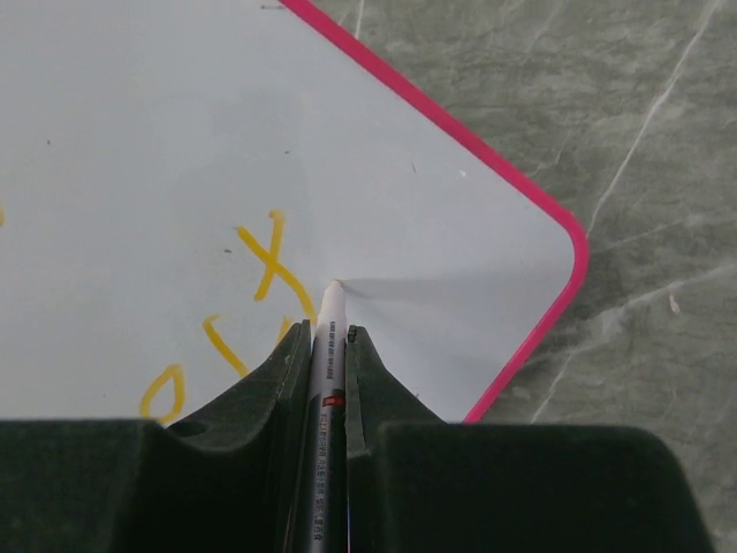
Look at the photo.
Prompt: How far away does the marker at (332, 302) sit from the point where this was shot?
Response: approx. 0.161 meters

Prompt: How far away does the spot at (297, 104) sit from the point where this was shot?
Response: approx. 0.163 meters

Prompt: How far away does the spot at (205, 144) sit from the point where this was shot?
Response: approx. 0.161 meters

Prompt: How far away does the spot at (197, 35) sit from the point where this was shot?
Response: approx. 0.150 meters

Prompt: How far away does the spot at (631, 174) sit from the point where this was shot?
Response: approx. 0.265 meters

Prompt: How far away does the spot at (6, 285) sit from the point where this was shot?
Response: approx. 0.162 meters

